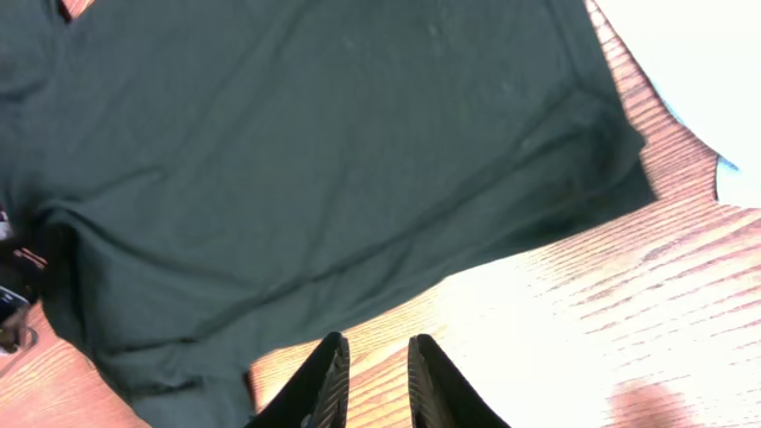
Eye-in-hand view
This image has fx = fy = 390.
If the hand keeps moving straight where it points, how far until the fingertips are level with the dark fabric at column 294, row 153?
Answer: 9.0 in in the pointing direction.
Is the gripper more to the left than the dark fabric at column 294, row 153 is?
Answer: No.
